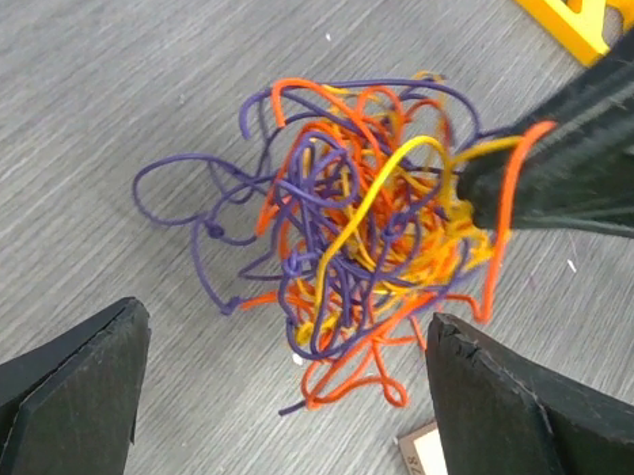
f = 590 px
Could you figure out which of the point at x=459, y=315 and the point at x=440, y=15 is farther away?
the point at x=440, y=15

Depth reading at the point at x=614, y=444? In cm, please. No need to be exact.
6 centimetres

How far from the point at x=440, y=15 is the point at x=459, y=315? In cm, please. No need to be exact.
18 centimetres

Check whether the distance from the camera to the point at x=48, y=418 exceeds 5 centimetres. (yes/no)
yes

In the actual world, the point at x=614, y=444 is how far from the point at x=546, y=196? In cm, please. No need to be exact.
8 centimetres

